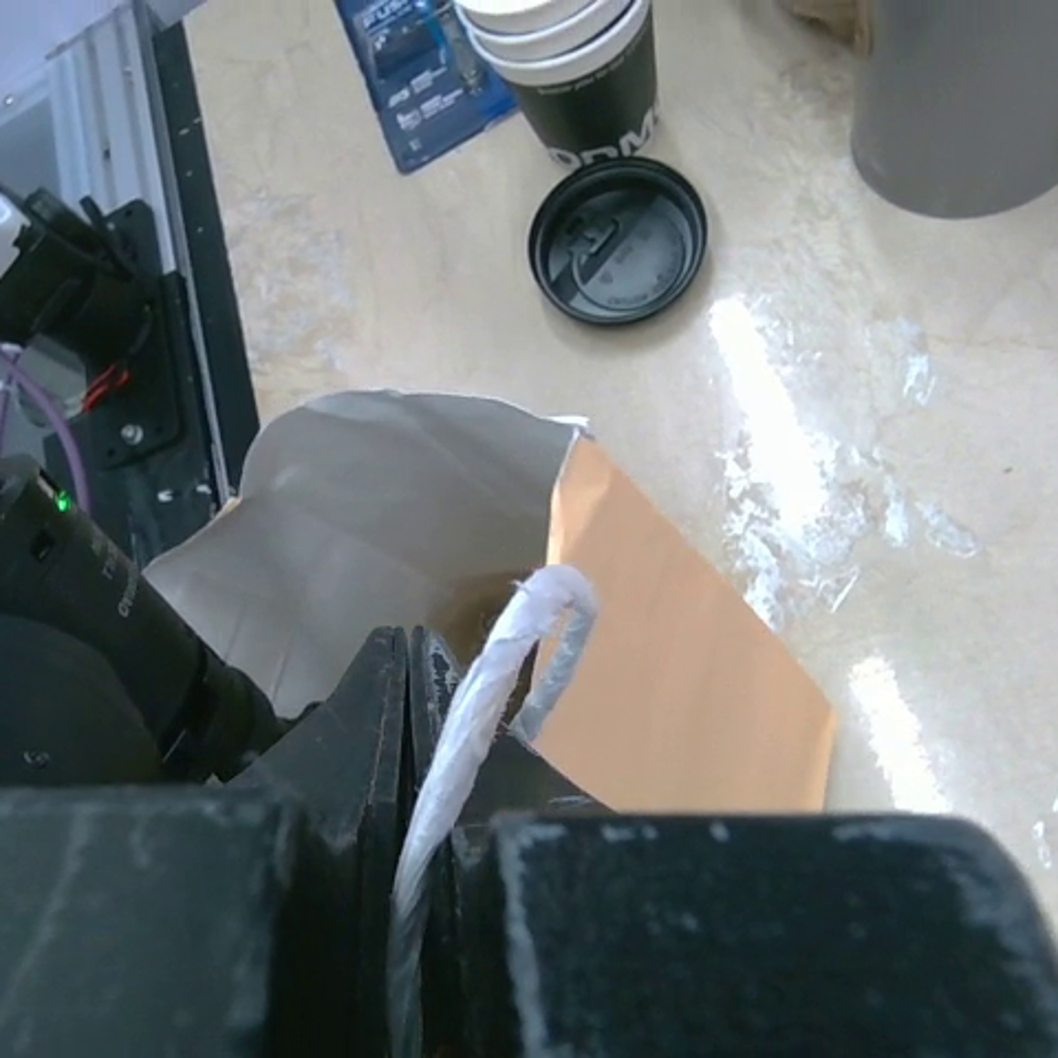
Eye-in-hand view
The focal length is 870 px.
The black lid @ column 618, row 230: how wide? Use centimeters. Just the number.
9.1

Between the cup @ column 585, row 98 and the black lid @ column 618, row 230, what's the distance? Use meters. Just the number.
0.072

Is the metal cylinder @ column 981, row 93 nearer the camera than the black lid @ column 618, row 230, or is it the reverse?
metal cylinder

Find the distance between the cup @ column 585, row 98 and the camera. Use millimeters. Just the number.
420

